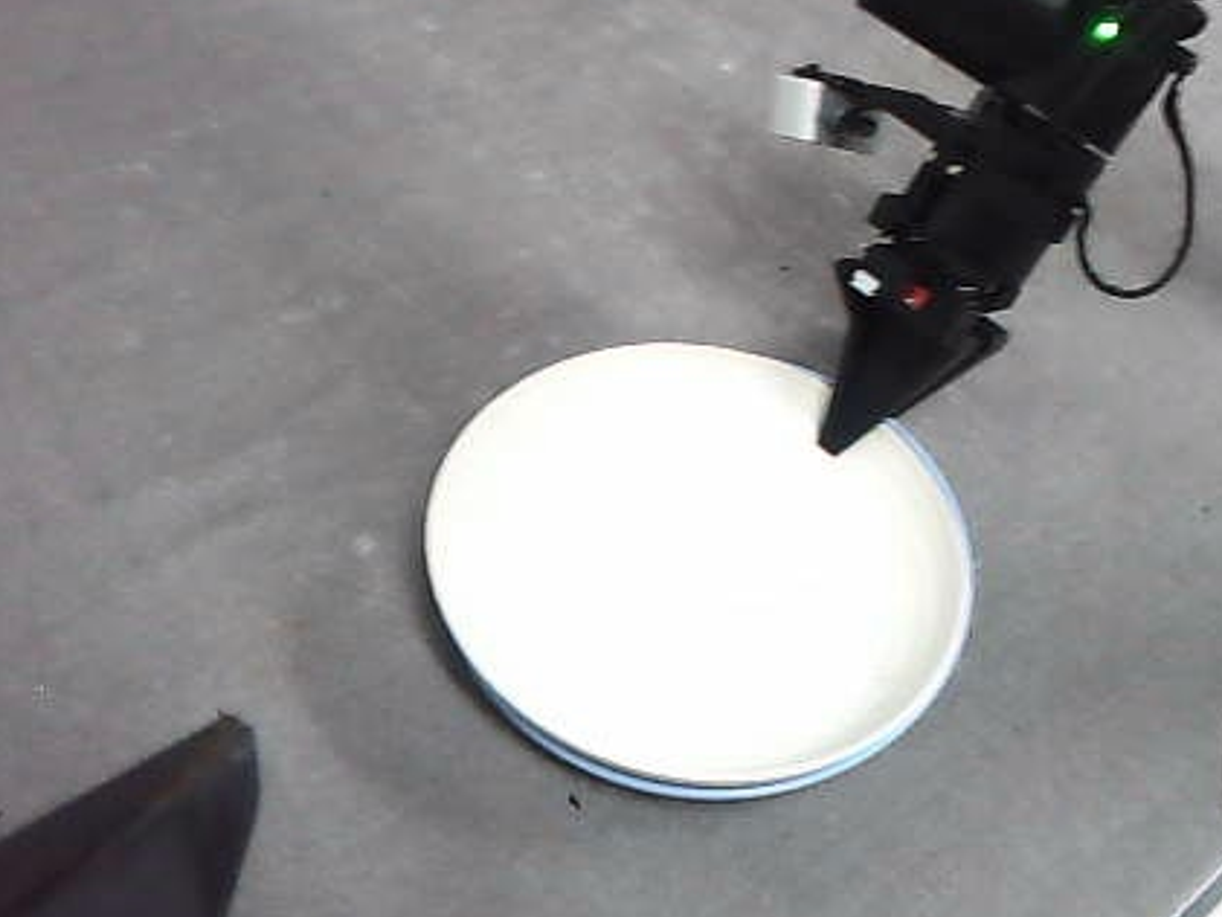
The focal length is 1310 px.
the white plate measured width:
0.210 meters
